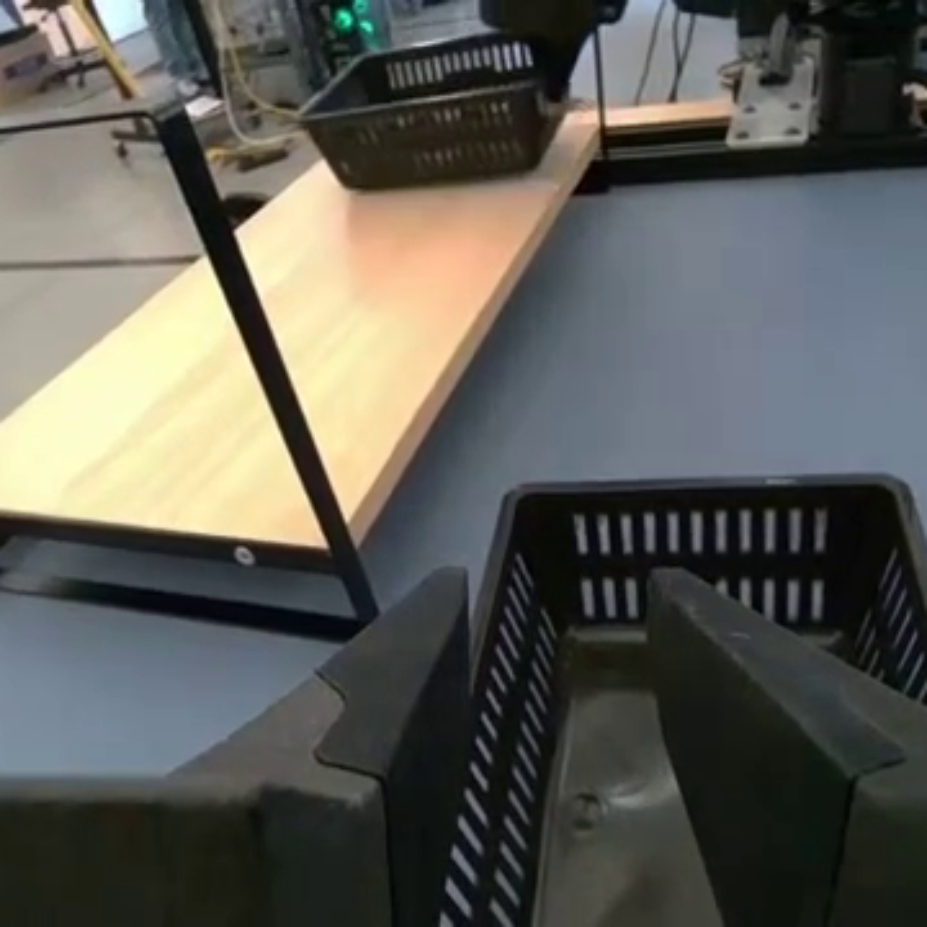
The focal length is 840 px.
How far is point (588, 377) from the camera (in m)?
0.40
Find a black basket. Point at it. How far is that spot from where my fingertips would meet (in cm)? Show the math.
Where the fingertips would meet: at (557, 617), depth ≈ 11.0 cm
Black basket: at (431, 114), depth ≈ 47.0 cm
Ahead = object depth - fingertip depth = 47.0 - 11.0 = 36.0 cm
Right of the fingertips ≈ -3.8 cm
Down from the fingertips ≈ -22.1 cm
Straight-line distance = √(ahead² + right² + down²) = √(36.0² + (-3.8)² + (-22.1)²) = 42.4 cm
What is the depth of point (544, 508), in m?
0.25
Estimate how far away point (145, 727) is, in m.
0.28
